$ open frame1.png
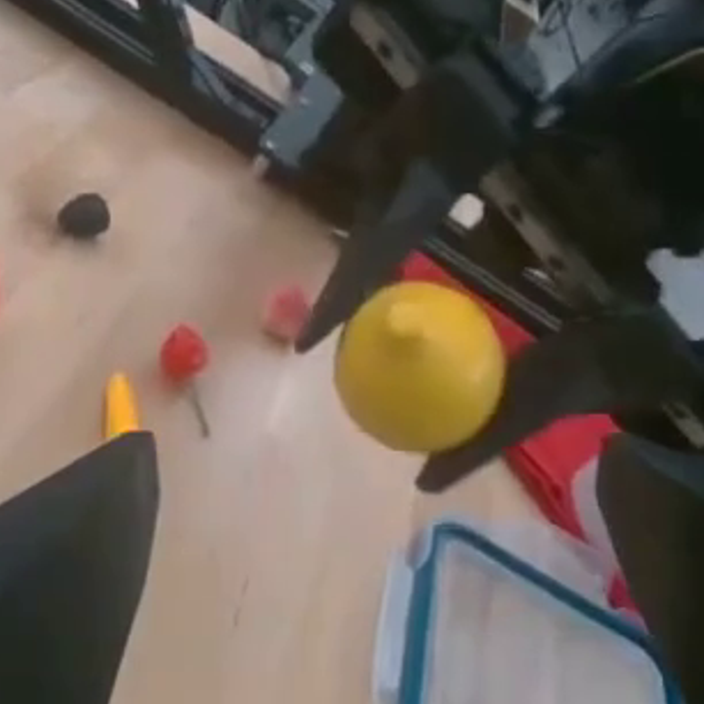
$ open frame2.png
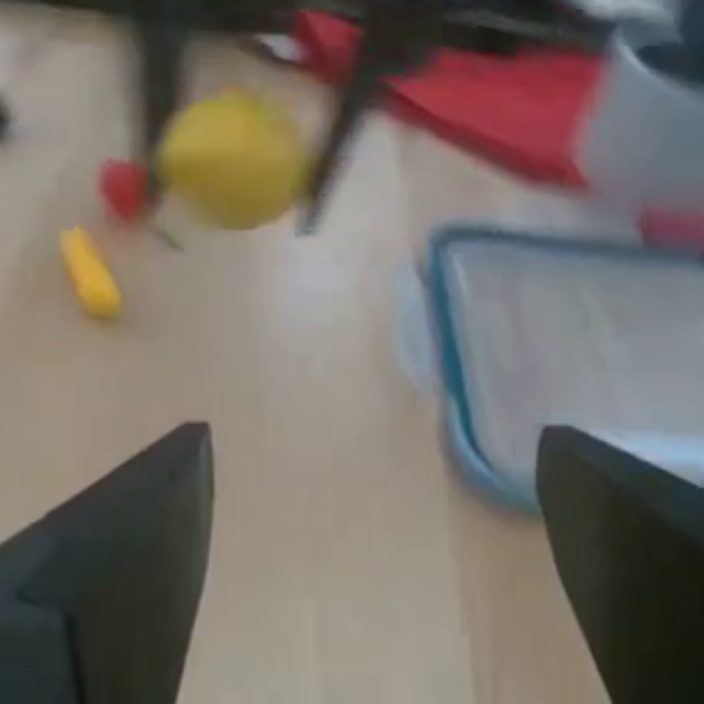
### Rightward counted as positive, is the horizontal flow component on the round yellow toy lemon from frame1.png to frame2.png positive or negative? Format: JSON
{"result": "negative"}

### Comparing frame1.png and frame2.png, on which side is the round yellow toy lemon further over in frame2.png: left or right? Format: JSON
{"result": "left"}

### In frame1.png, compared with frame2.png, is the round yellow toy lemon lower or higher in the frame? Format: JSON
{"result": "lower"}

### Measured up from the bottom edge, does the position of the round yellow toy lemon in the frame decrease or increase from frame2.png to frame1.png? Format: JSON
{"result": "decrease"}

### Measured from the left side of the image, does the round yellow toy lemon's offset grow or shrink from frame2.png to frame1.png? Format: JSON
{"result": "grow"}

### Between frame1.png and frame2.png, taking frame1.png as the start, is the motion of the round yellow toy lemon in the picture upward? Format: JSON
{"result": "yes"}

